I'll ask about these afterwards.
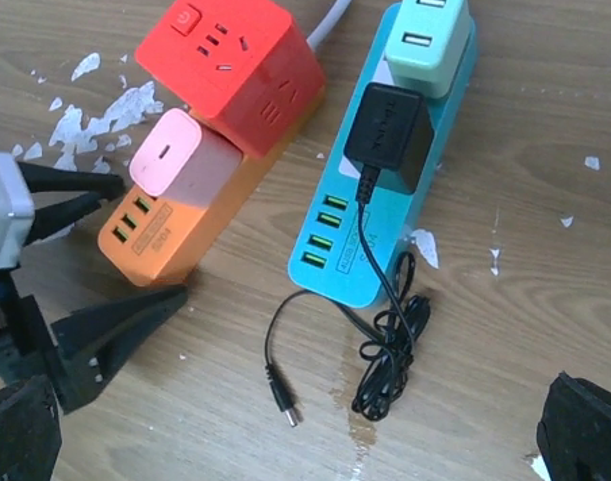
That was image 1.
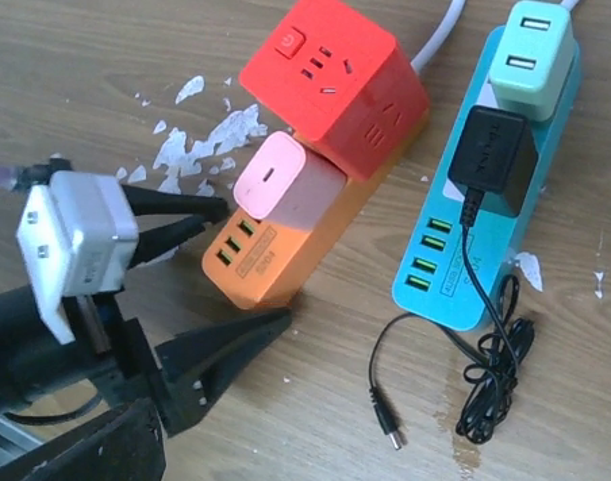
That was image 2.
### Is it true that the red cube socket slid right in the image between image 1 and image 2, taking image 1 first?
yes

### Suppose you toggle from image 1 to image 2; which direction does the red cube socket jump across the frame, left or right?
right

